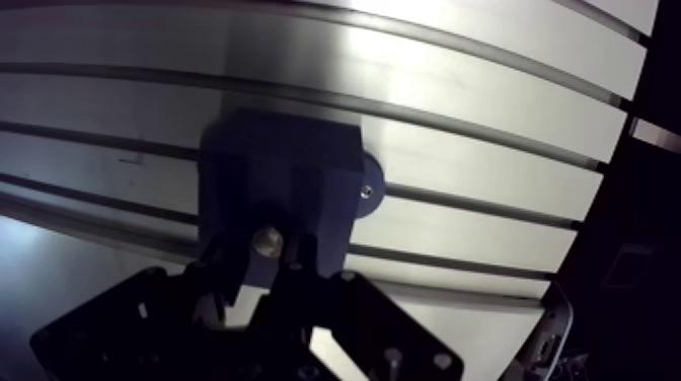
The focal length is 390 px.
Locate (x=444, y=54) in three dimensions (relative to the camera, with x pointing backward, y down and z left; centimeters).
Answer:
(-20.5, -8.4, -6.2)

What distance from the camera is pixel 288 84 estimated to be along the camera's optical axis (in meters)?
0.222

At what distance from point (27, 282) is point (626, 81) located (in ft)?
1.778

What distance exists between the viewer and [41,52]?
0.202 metres

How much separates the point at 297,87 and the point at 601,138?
210 mm

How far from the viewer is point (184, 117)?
227 mm

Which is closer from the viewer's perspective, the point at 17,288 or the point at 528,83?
the point at 528,83

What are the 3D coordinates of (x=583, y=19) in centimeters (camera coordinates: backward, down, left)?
(-18.7, -11.3, -15.4)

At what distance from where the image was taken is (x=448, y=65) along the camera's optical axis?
0.208 meters

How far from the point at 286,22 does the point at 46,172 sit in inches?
8.82

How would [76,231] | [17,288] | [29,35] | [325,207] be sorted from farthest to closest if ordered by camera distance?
[17,288], [76,231], [29,35], [325,207]

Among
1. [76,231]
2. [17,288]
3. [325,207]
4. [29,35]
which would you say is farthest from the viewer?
[17,288]

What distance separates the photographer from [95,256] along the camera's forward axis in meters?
0.271

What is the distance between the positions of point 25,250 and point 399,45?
1.171ft

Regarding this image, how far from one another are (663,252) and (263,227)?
2.105m

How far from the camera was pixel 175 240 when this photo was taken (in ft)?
0.899

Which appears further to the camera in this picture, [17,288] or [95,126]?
[17,288]

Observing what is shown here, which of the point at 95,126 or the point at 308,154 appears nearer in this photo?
the point at 308,154

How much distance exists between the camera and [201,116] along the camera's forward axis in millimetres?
226

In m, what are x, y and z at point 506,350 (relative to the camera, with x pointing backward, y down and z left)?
(-0.304, 0.133, -0.151)

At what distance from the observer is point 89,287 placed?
288 mm

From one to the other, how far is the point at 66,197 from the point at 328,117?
0.222m

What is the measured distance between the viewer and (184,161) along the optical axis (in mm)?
242
